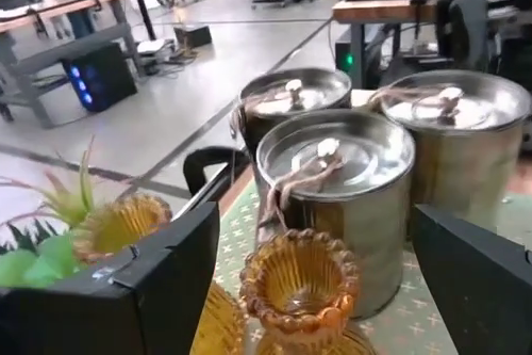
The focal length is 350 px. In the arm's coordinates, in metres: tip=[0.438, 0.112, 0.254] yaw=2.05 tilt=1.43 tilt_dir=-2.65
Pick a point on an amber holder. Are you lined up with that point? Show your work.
Amber holder: pixel (299, 276)
Spot straight below the gripper: (321, 266)
Offset right in the picture ≈ -0.008 m
Offset up in the picture ≈ 0.002 m
Picture right, in the arm's axes = (cos(yaw), sin(yaw)) = (cos(2.05), sin(2.05)) = (-0.461, 0.887)
Picture up, in the arm's axes = (-sin(yaw), cos(yaw)) = (-0.887, -0.461)
Move = offset right × picture right + offset up × picture up = -0.008 × (-0.461, 0.887) + 0.002 × (-0.887, -0.461) = (0.002, -0.008) m
New position = tip + move = (0.438, 0.112) + (0.002, -0.008) = (0.440, 0.104) m
Distance to move = √(0.002² + (-0.008)²) = 0.008 m
Lined up (within 0.02 m)? 0.008 < 0.02, so yes
